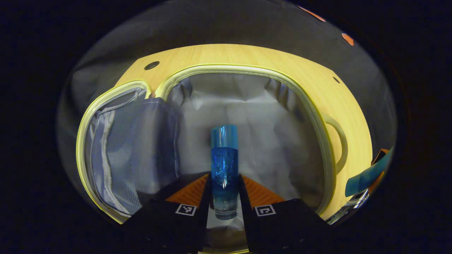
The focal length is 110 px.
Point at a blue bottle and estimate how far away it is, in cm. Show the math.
Pixel: (223, 133)
Opposite edges: (211, 172), (238, 172)
Apparent size = 238 − 211 = 27 px
Actual size ≈ 3.3 cm
Depth = focal length × actual size ÷ apparent size = 110 × 3.3 ÷ 27 = 13.4 cm
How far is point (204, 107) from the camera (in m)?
0.200
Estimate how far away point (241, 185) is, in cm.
11.4
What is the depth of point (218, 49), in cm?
31.8
